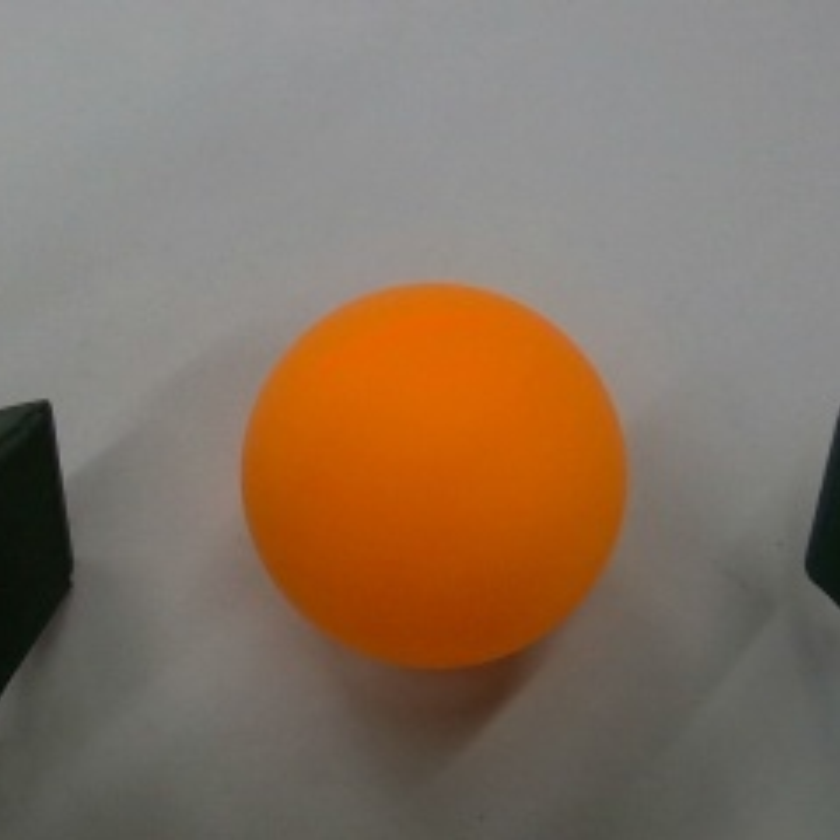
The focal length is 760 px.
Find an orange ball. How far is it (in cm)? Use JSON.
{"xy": [390, 519], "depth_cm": 7.2}
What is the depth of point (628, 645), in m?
0.097
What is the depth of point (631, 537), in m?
0.103
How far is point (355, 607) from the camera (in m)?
0.075
